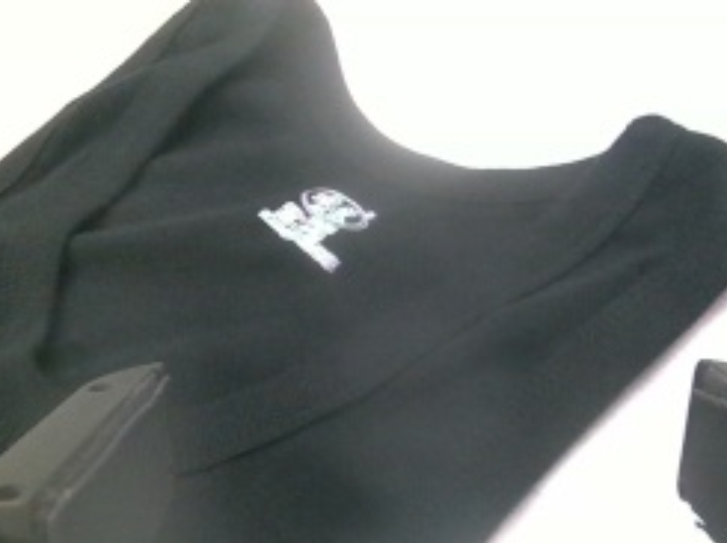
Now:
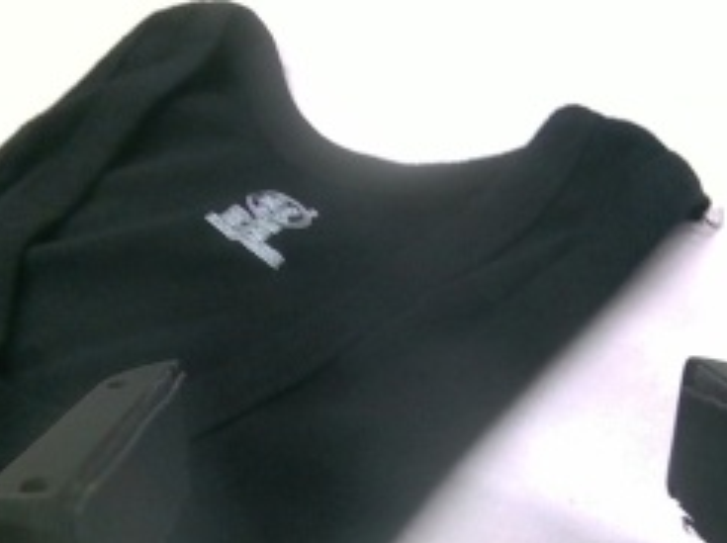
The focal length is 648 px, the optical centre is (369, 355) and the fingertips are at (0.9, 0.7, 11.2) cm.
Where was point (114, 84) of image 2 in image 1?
[162, 65]
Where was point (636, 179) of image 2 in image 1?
[720, 199]
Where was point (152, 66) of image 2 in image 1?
[203, 48]
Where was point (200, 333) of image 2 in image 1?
[251, 338]
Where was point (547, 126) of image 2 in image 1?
[625, 136]
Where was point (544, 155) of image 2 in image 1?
[621, 167]
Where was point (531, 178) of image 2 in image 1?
[606, 192]
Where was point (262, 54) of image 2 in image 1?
[318, 41]
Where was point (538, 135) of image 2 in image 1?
[615, 144]
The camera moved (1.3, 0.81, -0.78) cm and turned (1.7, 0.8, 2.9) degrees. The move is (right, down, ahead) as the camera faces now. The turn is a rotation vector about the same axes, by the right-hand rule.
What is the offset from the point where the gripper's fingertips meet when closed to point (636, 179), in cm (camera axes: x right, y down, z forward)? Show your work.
Same point in image 1: (720, 199)
Lens distortion: small
With the camera's turn undone = (720, 199) rotated by (-1.7, -0.8, -2.9) degrees = (698, 203)
Parallax in x = 698 - 636 = 62 px
Pixels from centre = 698 - 369 = 329 px
Depth = (focal length · move right - pixels from centre · move ahead) / parallax = (648 · 1.3 - 329 · (-0.78)) / 62 = (842.4 - (-256.62)) / 62 = 1099.02 / 62 = 17.7 cm
Right of the camera = (x - centre x) · depth / focal length = (636 - 369) · 17.7 / 648 = 7.3 cm
Down from the camera = (y - centre y) · depth / focal length = (179 - 355) · 17.7 / 648 = -4.8 cm
From the fingertips = (right, down, depth) - fingertips = (7.3, -4.8, 17.7) - (0.9, 0.7, 11.2) = (6.4, -5.5, 6.5) cm
Between the fingers? no
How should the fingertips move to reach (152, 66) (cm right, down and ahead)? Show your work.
Same point in image 1: (203, 48)
Lens distortion: small
With the camera's turn undone = (203, 48) rotated by (-1.7, -0.8, -2.9) degrees = (181, 79)
Parallax in x = 181 - 152 = 29 px
Pixels from centre = 181 - 369 = -188 px
Depth = (focal length · move right - pixels from centre · move ahead) / parallax = (648 · 1.3 - (-188) · (-0.78)) / 29 = (842.4 - 146.64) / 29 = 695.76 / 29 = 24.0 cm
Right of the camera = (x - centre x) · depth / focal length = (152 - 369) · 24.0 / 648 = -8.0 cm
Down from the camera = (y - centre y) · depth / focal length = (66 - 355) · 24.0 / 648 = -10.7 cm
From the fingertips = (right, down, depth) - fingertips = (-8.0, -10.7, 24.0) - (0.9, 0.7, 11.2) = (-8.9, -11.4, 12.8) cm
Between the fingers? no
